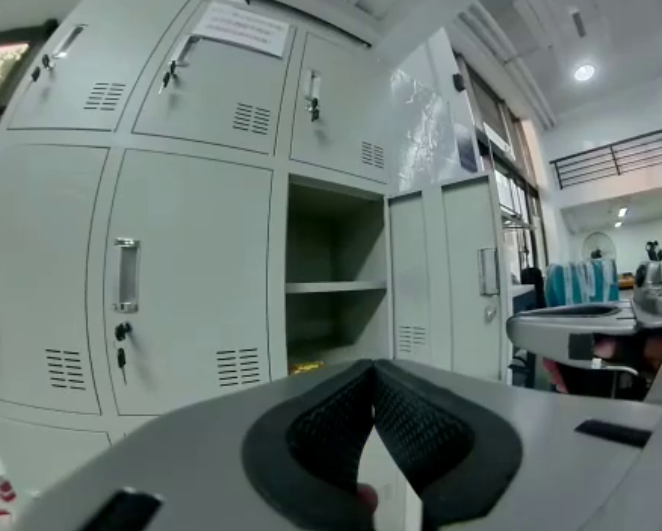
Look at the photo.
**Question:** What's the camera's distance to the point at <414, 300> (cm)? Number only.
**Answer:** 47.1

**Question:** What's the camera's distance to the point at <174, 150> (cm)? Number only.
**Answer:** 31.9

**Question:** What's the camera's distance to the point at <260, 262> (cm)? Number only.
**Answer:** 38.1

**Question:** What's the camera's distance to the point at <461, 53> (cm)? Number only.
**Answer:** 244.5

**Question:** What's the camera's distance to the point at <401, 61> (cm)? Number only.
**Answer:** 113.6

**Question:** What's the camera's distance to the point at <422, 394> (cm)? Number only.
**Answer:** 7.3

